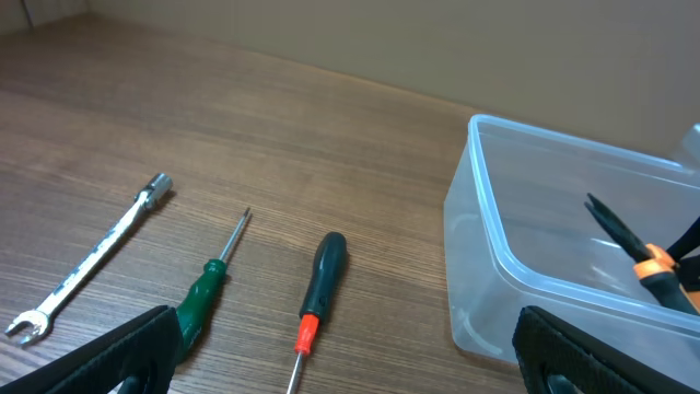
<question>can u tell if the green-handled screwdriver at (195, 306) is left or right of gripper</question>
<answer>Left.</answer>
<question>Is the slim steel wrench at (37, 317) right of the gripper or left of it?</question>
<answer>Left.</answer>
<question>Hey, is the black-handled screwdriver at (331, 252) within 9 cm of your fingertips right now?</question>
<answer>No.</answer>
<question>How far from the camera would you say the slim steel wrench is?</question>
<answer>20.5 cm.</answer>
